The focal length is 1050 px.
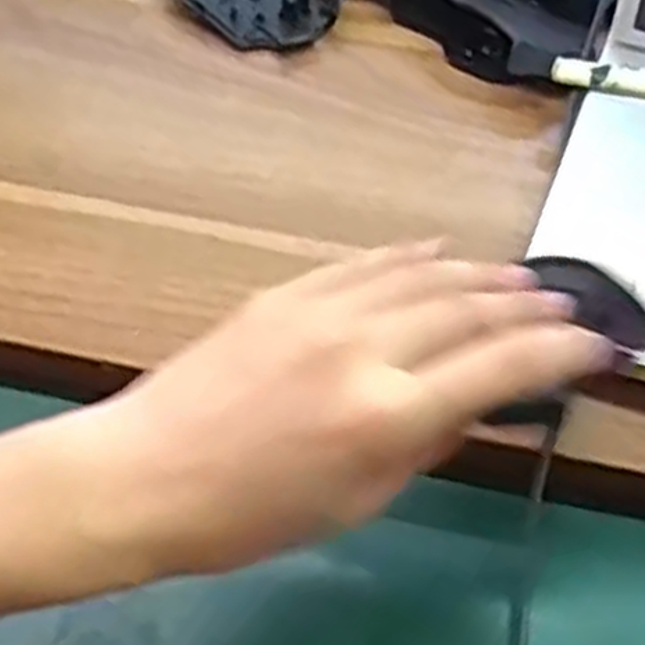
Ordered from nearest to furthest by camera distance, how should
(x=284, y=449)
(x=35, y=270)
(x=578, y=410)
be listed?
(x=284, y=449), (x=578, y=410), (x=35, y=270)

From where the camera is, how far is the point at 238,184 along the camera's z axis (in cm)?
53.3

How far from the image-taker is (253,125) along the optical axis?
56.0 cm

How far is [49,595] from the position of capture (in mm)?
308

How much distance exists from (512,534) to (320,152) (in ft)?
0.73

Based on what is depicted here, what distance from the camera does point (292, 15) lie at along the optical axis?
0.61 meters

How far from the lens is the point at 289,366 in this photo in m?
0.31

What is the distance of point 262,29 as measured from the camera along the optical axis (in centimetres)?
60.9

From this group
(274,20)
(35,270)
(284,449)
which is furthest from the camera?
(274,20)

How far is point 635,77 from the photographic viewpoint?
53.8 cm

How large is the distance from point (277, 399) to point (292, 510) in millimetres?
36

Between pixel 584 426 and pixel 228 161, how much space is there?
227mm

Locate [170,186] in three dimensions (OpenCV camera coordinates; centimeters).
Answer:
(-7.4, -6.5, 52.9)

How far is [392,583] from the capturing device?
17.75 inches

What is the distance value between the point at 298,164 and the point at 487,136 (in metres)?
0.10

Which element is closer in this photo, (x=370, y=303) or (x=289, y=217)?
(x=370, y=303)

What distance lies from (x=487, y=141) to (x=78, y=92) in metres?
0.21

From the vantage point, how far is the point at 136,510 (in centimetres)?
30.1

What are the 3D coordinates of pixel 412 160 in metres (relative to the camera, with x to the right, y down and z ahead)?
(0.047, -0.082, 0.545)

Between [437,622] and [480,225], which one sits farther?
[480,225]

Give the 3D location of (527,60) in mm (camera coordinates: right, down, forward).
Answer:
(107, -135, 557)

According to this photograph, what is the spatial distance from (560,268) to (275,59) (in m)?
0.26

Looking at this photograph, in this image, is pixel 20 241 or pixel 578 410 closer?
pixel 578 410
